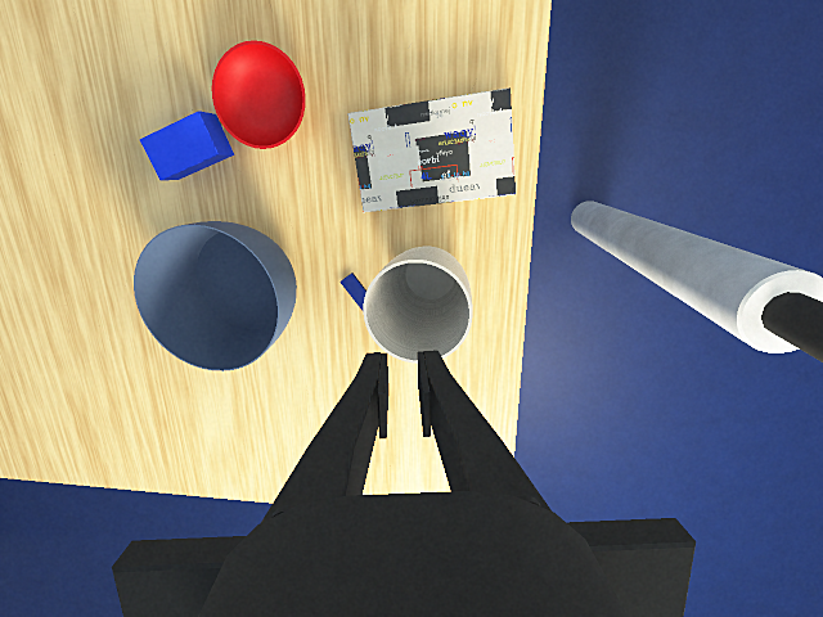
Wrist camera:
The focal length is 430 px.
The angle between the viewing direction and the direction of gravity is 20 degrees.
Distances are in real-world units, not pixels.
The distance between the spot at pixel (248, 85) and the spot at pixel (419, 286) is 278 mm.
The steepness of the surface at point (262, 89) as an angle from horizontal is 0 degrees.
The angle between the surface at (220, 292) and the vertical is 90 degrees.
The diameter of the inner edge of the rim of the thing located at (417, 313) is 89 mm.
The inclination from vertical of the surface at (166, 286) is 9 degrees.
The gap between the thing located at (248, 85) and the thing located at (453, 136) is 43 mm.
